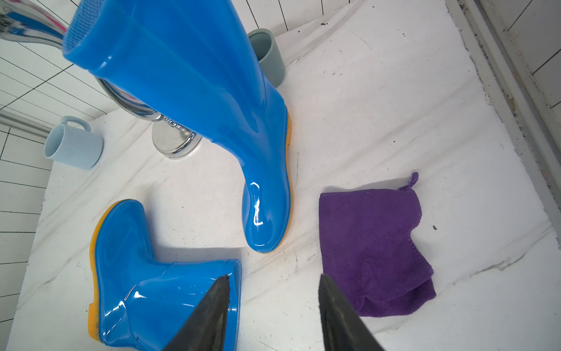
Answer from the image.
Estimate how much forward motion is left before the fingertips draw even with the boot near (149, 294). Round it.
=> 16 centimetres
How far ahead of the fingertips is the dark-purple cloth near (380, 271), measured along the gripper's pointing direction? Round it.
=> 11 centimetres
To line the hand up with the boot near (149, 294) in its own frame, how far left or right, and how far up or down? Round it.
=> Left by 22 centimetres, down by 24 centimetres
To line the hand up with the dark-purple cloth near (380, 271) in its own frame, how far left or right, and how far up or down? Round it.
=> Right by 13 centimetres, down by 12 centimetres
